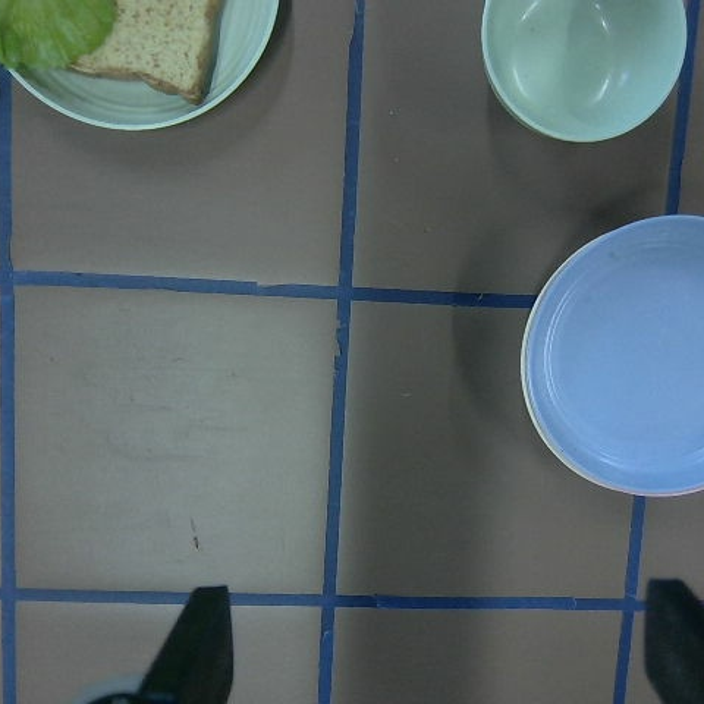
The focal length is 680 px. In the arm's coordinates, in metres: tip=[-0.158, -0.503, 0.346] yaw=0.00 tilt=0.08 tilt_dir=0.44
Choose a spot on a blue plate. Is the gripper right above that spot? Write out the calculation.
Blue plate: at (665, 352)
Going straight down, the gripper lands at: (365, 394)
Gap right in the image ~ 0.228 m
Gap up in the image ~ 0.027 m
Image right, in the arm's axes = (cos(yaw), sin(yaw)) = (cos(0.00), sin(0.00)) = (1.000, 0.000)
Image up, in the arm's axes = (-sin(yaw), cos(yaw)) = (0.000, 1.000)
Move = gap right * image right + gap up * image up = 0.228 * (1.000, 0.000) + 0.027 * (0.000, 1.000) = (0.228, 0.027) m
New position = tip + move = (-0.158, -0.503) + (0.228, 0.027) = (0.070, -0.476) m
Distance to move = sqrt(0.228**2 + 0.027**2) = 0.230 m
Lined up (within 0.02 m)? 0.230 >= 0.02, so no
